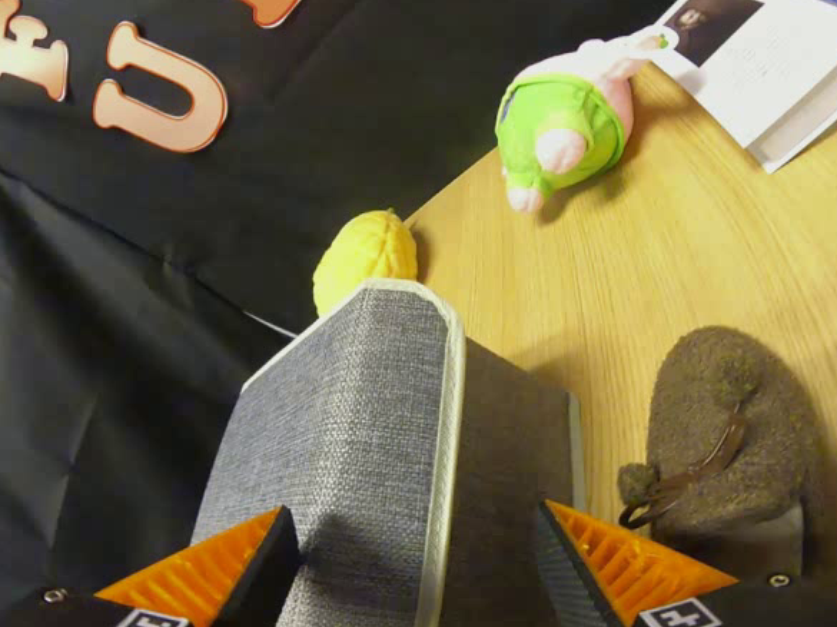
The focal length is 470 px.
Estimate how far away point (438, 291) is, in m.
0.566
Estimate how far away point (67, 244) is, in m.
0.923
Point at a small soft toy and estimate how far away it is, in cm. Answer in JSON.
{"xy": [372, 248], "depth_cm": 56.6}
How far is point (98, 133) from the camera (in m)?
0.775
